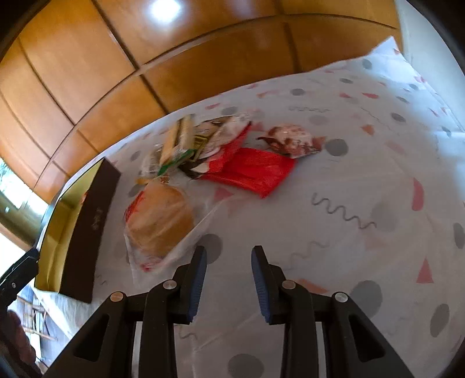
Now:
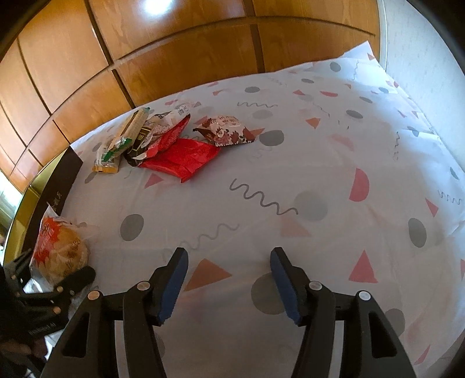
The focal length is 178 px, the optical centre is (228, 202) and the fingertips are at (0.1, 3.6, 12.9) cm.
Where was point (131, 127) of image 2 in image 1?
[186, 137]
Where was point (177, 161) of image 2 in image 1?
[250, 174]
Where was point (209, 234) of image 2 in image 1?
[301, 252]
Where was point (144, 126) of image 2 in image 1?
[196, 134]
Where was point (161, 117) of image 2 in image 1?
[216, 124]
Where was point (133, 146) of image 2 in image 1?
[191, 157]
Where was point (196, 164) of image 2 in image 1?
[273, 177]
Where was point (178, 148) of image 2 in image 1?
[247, 160]
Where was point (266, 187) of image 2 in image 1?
[346, 201]
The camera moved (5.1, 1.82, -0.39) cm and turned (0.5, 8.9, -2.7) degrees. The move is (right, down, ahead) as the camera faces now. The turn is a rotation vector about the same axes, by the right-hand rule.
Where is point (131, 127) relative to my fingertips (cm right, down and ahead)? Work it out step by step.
In image 1: (186, 137)
Lens distortion: too large to triangulate
Depth ≈ 20.1 cm
Right of the camera ≈ -13.3 cm
Down from the camera ≈ -10.3 cm
Offset = (right, down, depth) - fingertips = (-13.3, -10.3, 20.1) - (0.1, 3.6, 12.9) = (-13.4, -13.9, 7.2) cm
Would the fingertips close on that exact spot? no
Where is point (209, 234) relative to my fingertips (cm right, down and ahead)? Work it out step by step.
In image 1: (301, 252)
Lens distortion: too large to triangulate
Depth ≈ 14.1 cm
Right of the camera = (x - centre x) * depth / focal length = (209 - 228) * 14.1 / 178 = -1.5 cm
Down from the camera = (y - centre y) * depth / focal length = (234 - 202) * 14.1 / 178 = 2.5 cm
Offset = (right, down, depth) - fingertips = (-1.5, 2.5, 14.1) - (0.1, 3.6, 12.9) = (-1.6, -1.1, 1.2) cm
Would the fingertips close on that exact spot? maybe
